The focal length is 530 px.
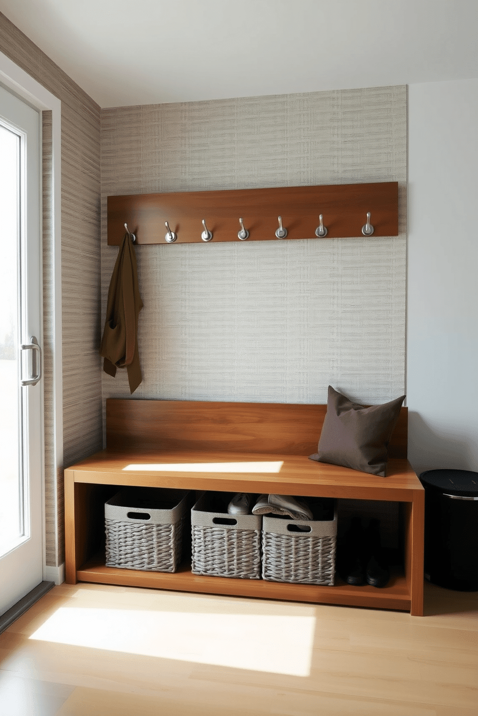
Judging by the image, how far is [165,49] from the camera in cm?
229

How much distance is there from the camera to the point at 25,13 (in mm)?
2021

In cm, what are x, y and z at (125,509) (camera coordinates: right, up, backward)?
(-53, -71, -248)

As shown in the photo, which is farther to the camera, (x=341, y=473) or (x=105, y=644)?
(x=341, y=473)

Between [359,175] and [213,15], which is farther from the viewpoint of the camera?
[359,175]

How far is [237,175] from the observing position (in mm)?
2809

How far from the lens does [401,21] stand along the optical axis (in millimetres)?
2078

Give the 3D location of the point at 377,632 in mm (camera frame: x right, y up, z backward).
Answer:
(538, -1073, -2068)

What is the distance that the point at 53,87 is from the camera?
7.88 feet

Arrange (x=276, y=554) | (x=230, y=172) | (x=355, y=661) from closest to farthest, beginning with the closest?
(x=355, y=661) < (x=276, y=554) < (x=230, y=172)

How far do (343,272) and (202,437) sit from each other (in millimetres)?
1134

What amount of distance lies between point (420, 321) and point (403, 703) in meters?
1.66

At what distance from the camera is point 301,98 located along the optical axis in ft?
8.95

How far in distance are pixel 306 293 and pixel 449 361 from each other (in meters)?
0.79

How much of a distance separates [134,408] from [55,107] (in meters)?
1.52

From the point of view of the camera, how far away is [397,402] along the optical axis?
246 centimetres

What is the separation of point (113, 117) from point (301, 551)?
246 cm

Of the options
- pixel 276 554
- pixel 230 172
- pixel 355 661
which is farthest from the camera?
pixel 230 172

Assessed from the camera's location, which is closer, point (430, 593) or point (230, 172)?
point (430, 593)

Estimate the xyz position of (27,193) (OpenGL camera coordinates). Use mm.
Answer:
(-901, 702, -2264)

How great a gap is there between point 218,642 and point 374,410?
1.18 m

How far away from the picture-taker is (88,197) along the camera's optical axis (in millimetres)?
2799

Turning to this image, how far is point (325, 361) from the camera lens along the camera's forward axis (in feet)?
9.01
